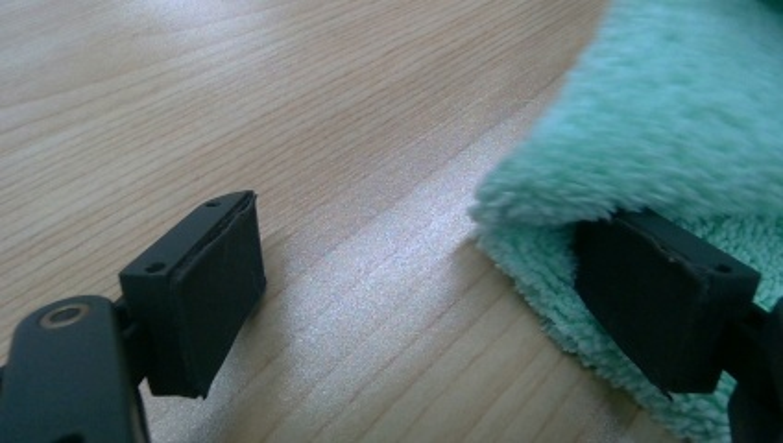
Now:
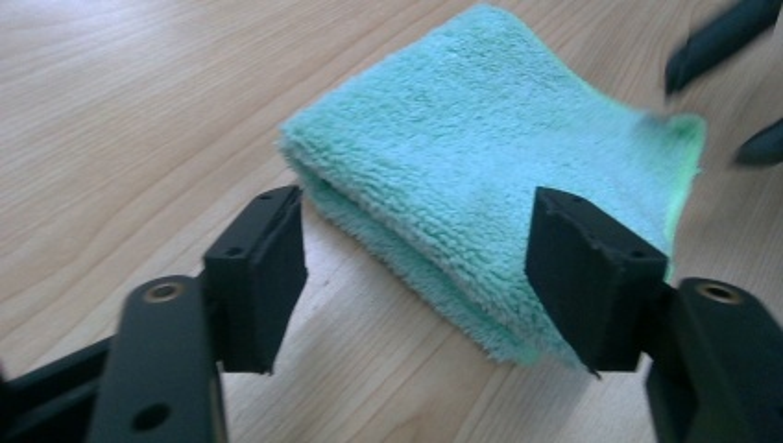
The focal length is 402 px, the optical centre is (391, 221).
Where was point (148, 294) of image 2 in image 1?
on the gripper
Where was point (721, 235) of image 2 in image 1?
out of view
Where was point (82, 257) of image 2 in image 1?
hidden
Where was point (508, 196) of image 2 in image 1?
out of view
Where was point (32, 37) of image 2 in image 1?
[158, 46]
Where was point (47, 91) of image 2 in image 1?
[170, 118]
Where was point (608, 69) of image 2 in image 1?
out of view
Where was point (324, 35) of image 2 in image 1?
[532, 48]
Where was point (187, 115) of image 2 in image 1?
[350, 160]
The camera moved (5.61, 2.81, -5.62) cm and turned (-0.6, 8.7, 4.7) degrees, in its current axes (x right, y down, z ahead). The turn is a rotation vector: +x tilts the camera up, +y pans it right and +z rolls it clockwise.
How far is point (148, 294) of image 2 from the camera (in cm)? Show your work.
Match in image 1: it moves with the camera, so can't triangulate
Estimated depth ≈ 7.2 cm
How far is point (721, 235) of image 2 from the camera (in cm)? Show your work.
Match in image 1: out of view, so can't triangulate
Estimated depth ≈ 17.8 cm
